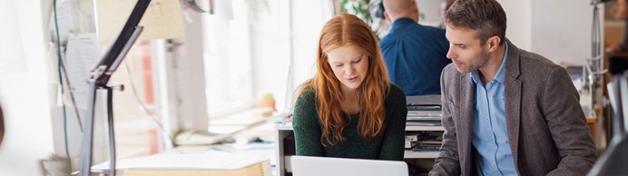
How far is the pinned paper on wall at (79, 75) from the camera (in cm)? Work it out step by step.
Endpoints: (85, 33), (79, 108)
Actual span ≈ 28.6 cm
Span in pixels = sqrt((85 - 79)^2 + (108 - 33)^2) = 75 px
Focal length ≈ 700 px
Depth = focal length * actual span / span in pixels = 700 * 28.6 / 75 = 266.9 cm
